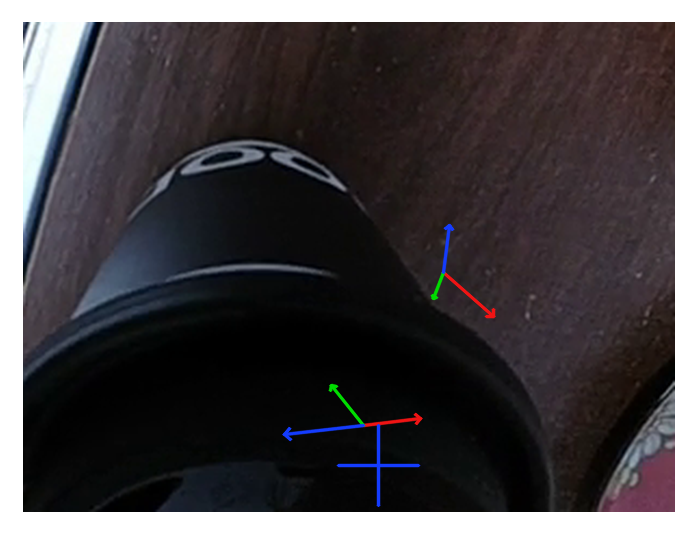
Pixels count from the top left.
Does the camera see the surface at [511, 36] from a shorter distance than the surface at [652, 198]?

yes

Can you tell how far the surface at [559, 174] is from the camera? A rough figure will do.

23 cm

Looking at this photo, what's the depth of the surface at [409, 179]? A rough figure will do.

21 cm

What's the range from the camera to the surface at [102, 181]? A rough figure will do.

19 cm

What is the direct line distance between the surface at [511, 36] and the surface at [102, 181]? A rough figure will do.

12 cm

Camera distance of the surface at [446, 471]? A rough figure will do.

8 cm

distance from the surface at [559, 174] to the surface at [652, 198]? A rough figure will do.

4 cm

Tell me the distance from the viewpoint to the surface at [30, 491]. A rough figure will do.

8 cm

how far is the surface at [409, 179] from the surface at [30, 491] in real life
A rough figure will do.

15 cm

